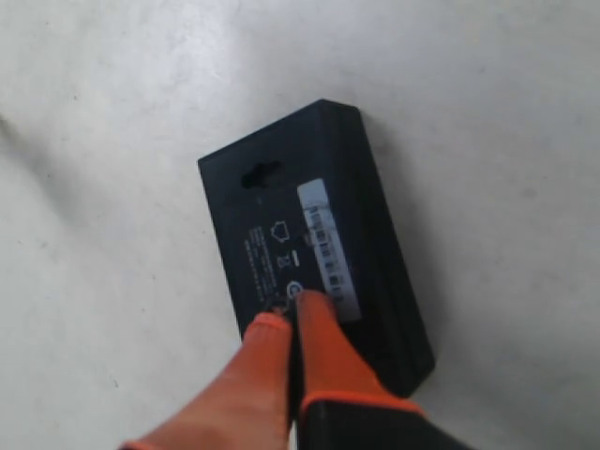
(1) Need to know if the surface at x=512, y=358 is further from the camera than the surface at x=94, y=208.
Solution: no
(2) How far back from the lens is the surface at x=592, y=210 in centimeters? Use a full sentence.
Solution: The camera's distance to the surface at x=592, y=210 comes out to 11.2 centimeters.
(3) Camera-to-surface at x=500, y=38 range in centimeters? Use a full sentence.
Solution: Along the camera's viewing axis, the surface at x=500, y=38 is 12.0 centimeters out.
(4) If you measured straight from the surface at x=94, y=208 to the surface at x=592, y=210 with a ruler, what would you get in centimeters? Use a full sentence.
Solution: A string stretched from the surface at x=94, y=208 to the surface at x=592, y=210 would measure 20.6 centimeters.
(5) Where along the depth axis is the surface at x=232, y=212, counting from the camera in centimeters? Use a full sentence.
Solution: Along the camera's viewing axis, the surface at x=232, y=212 is 14.2 centimeters out.
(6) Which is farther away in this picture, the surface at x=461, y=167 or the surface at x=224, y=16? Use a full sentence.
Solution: Looking at the surface at x=461, y=167 and the surface at x=224, y=16, the one further back is the surface at x=224, y=16.
